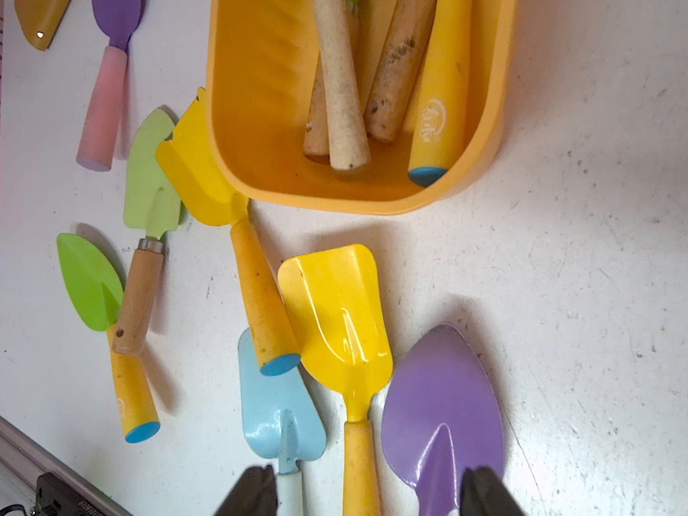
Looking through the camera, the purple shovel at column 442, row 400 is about 9 inches away.
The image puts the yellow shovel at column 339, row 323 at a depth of 10 inches.
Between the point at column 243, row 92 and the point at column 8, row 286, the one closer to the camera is the point at column 243, row 92.
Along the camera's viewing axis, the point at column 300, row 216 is 12 inches out.
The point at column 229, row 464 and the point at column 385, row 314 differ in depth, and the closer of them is the point at column 385, row 314.
